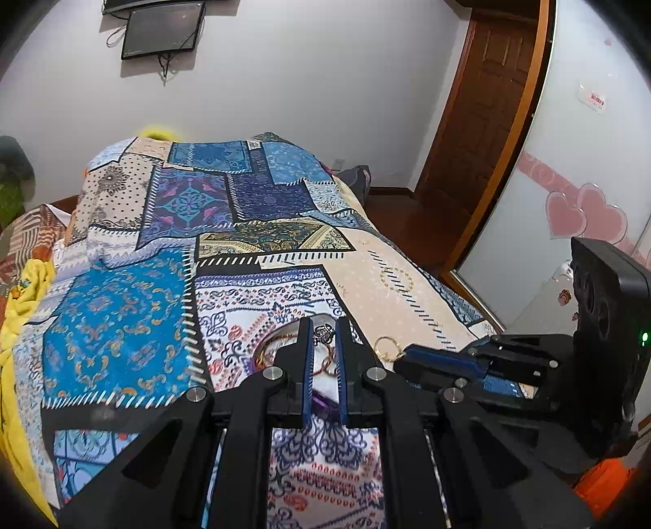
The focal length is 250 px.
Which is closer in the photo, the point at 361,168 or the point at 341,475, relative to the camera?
the point at 341,475

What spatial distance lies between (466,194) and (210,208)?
1.826 m

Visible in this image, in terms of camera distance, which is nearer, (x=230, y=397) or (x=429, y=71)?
(x=230, y=397)

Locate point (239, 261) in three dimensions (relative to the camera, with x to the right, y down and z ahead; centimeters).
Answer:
(-11.3, 0.0, 30.9)

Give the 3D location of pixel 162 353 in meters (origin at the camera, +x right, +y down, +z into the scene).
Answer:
(-0.162, 0.090, 0.197)

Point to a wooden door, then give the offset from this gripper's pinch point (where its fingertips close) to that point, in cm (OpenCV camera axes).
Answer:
(480, 133), offset (115.5, -99.9, 129.7)

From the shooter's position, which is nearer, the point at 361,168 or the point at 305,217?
the point at 305,217

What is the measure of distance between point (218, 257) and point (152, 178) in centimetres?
38.1

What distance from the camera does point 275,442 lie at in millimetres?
155

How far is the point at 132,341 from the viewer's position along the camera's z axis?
0.627 feet

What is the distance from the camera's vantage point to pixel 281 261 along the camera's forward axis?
13.11 inches

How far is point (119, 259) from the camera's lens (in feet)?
1.039

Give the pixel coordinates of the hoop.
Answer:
[385, 349]

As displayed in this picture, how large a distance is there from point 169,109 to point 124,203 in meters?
0.971

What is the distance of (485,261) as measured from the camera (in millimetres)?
1095

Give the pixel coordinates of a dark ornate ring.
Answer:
(325, 335)

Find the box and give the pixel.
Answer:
[320,400]

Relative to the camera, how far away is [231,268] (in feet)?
0.970

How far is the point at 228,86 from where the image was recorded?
1036mm

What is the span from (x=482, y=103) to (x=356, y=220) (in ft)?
5.645

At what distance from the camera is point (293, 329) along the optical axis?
0.223 meters
